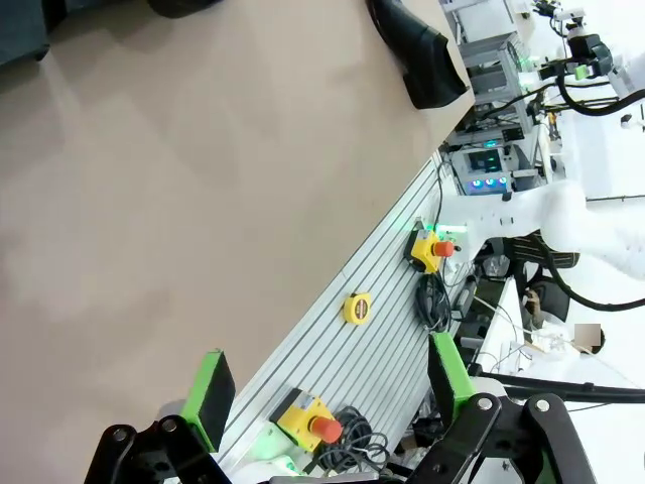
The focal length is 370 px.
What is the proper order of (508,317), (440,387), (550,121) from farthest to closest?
1. (550,121)
2. (508,317)
3. (440,387)

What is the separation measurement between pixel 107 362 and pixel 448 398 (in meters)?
0.275

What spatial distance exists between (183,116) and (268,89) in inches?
4.56

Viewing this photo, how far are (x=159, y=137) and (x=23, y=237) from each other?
0.149 metres

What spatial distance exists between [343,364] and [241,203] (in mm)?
444

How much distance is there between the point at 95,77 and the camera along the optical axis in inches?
9.68

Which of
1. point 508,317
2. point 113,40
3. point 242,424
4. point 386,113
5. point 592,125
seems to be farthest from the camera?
point 592,125

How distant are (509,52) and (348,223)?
249.2cm

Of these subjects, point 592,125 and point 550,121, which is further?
point 592,125

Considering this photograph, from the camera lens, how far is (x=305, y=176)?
1.414 feet

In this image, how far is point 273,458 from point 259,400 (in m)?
0.112

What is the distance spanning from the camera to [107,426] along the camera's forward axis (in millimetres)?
253

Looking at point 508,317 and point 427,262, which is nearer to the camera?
point 427,262

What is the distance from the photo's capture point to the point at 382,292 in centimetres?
78.8

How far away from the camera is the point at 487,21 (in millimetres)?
3268

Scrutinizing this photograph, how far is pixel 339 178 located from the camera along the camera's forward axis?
0.476 meters

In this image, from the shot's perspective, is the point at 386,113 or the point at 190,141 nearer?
the point at 190,141

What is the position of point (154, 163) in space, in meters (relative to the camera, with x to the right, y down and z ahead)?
(-0.150, -0.075, 0.295)

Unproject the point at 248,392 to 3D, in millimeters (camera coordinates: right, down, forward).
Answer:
(-118, 224, 530)

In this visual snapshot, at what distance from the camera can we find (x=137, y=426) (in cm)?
27.4

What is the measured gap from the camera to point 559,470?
0.212 feet

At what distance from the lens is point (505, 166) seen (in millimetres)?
2631

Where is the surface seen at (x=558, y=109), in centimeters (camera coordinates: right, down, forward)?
(180.1, -106.6, 227.2)
